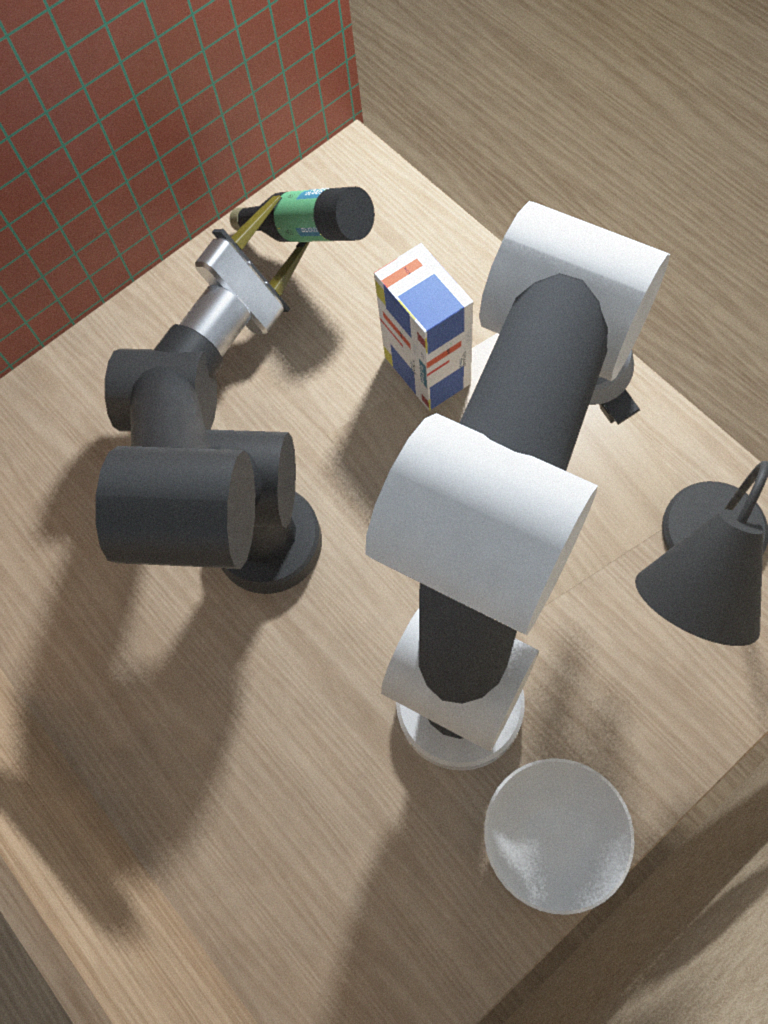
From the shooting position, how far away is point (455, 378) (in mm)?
1167

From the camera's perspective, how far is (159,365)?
3.567 ft

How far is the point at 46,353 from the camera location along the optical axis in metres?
1.267

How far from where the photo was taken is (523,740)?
3.418 ft

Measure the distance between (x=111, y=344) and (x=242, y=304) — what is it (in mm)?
223

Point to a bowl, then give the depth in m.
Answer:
[559, 836], 1.000 m

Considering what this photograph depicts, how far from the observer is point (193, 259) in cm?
130.6

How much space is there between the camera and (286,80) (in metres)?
1.232

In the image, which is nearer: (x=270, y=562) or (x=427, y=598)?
(x=427, y=598)

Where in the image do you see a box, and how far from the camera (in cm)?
(425, 325), 103.6 cm

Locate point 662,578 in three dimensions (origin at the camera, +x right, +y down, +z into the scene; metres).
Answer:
(0.246, 0.059, 0.865)

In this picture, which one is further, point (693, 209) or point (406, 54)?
point (406, 54)

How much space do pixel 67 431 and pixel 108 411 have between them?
15.3 centimetres

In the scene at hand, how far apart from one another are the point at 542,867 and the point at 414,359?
1.848 feet

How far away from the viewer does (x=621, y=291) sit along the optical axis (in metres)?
0.700

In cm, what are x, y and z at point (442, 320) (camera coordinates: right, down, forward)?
(6.2, -20.2, 103.7)

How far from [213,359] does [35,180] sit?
270mm

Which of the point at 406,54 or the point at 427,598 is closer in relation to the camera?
the point at 427,598

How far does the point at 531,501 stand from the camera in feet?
1.868
